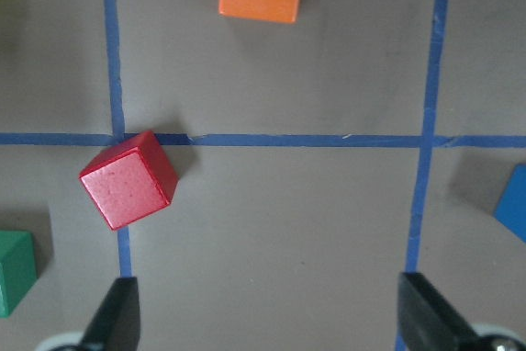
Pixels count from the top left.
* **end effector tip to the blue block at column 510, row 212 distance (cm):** 27.0
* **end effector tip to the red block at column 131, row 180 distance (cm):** 16.4
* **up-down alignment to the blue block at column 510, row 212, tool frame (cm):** down by 2.6
